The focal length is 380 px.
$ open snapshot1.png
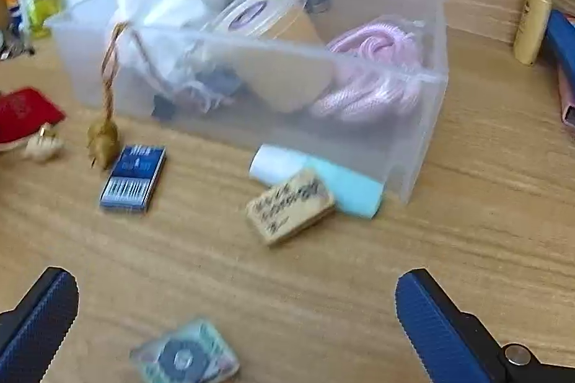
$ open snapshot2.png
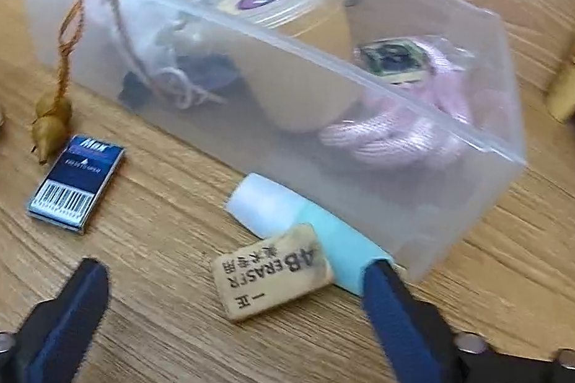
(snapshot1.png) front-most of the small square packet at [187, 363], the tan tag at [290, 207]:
the small square packet
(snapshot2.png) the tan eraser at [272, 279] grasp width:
2.4 centimeters
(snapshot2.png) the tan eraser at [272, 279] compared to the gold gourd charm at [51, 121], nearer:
the tan eraser
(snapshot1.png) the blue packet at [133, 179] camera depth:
21.1 centimeters
